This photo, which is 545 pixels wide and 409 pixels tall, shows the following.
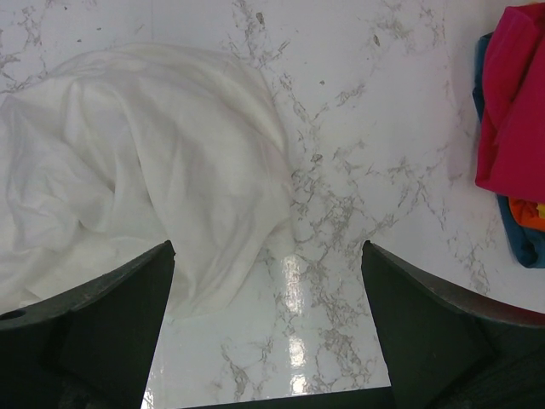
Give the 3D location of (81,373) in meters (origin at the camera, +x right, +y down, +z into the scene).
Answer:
(-0.044, 0.039, 0.077)

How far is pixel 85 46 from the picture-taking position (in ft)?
1.09

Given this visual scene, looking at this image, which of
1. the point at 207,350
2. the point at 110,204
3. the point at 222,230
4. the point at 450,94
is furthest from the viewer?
the point at 450,94

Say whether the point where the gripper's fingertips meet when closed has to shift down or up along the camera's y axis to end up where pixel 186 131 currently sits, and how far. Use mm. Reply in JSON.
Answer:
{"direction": "up", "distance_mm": 78}

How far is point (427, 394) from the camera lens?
0.09m

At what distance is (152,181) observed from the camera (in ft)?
0.80

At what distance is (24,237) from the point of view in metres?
0.24

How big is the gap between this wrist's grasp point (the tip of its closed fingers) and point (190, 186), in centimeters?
12.7

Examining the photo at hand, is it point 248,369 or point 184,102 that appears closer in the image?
point 184,102

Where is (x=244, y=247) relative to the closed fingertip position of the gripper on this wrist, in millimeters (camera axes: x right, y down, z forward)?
(-21, 17, 146)

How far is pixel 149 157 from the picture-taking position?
0.24 meters

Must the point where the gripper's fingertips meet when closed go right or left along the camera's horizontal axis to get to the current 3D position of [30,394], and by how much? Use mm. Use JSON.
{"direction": "left", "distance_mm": 45}

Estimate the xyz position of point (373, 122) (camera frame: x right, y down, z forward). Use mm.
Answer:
(108, -87, 349)

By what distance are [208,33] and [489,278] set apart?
1.269 feet

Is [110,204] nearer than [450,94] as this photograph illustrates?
Yes

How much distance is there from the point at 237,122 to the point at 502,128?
24.2 cm

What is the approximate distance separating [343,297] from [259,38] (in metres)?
0.28

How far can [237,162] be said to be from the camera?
27.9cm

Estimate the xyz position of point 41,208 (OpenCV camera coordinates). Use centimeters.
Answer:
(-16.5, 0.2, 23.6)

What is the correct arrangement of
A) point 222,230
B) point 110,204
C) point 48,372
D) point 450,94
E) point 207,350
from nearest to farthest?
point 48,372 < point 110,204 < point 222,230 < point 207,350 < point 450,94

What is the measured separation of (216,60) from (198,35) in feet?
0.11

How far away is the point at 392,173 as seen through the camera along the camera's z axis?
345 millimetres

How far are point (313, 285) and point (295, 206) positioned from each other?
0.08 m

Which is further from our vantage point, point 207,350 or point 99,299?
point 207,350

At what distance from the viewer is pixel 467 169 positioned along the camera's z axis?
0.35 meters

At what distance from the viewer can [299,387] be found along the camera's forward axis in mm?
312
